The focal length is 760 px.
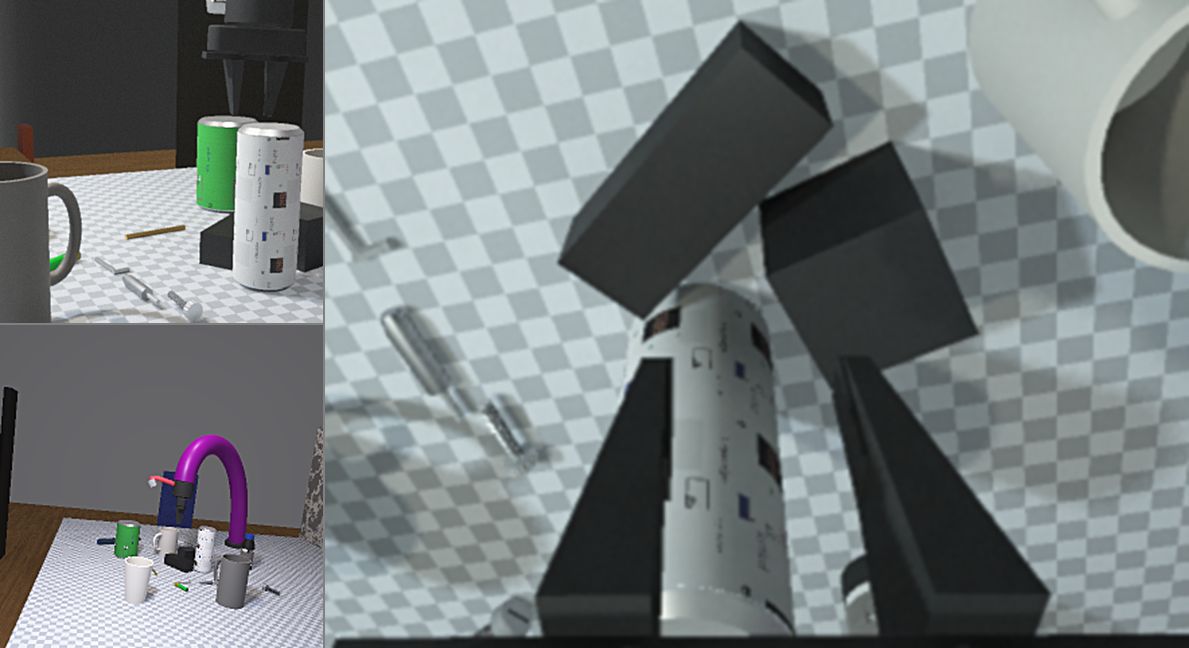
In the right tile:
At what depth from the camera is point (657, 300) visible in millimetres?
245

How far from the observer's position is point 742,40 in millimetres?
205

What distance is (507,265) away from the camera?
0.886ft

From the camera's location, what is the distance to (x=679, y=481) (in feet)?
0.649
